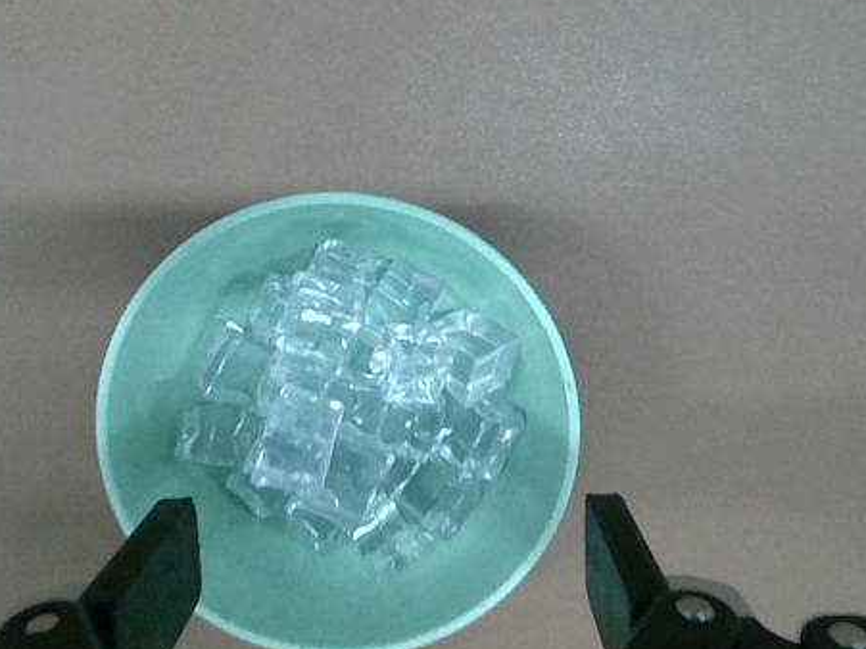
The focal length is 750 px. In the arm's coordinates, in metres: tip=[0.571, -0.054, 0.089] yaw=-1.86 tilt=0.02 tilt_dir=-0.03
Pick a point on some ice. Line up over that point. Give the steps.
Ice: at (350, 406)
Going straight down, the gripper lands at: (404, 419)
Offset right in the picture ≈ -0.017 m
Offset up in the picture ≈ 0.004 m
Picture right, in the arm's axes = (cos(yaw), sin(yaw)) = (cos(-1.86), sin(-1.86)) = (-0.285, -0.958)
Picture up, in the arm's axes = (-sin(yaw), cos(yaw)) = (0.958, -0.285)
Move = offset right * picture right + offset up * picture up = -0.017 * (-0.285, -0.958) + 0.004 * (0.958, -0.285) = (0.009, 0.015) m
Target = tip + move = (0.571, -0.054) + (0.009, 0.015) = (0.580, -0.039) m
Distance to move = sqrt(0.009^2 + 0.015^2) = 0.017 m
Lined up before moving (within 0.02 m)? 0.017 < 0.02, so yes
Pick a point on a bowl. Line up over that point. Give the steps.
Bowl: at (154, 342)
Going straight down, the gripper lands at: (404, 419)
Offset right in the picture ≈ -0.073 m
Offset up in the picture ≈ 0.028 m
Picture right, in the arm's axes = (cos(yaw), sin(yaw)) = (cos(-1.86), sin(-1.86)) = (-0.285, -0.958)
Picture up, in the arm's axes = (-sin(yaw), cos(yaw)) = (0.958, -0.285)
Move = offset right * picture right + offset up * picture up = -0.073 * (-0.285, -0.958) + 0.028 * (0.958, -0.285) = (0.048, 0.062) m
Target = tip + move = (0.571, -0.054) + (0.048, 0.062) = (0.619, 0.008) m
Distance to move = sqrt(0.048^2 + 0.062^2) = 0.078 m
Lined up before moving (within 0.02 m)? 0.078 >= 0.02, so no
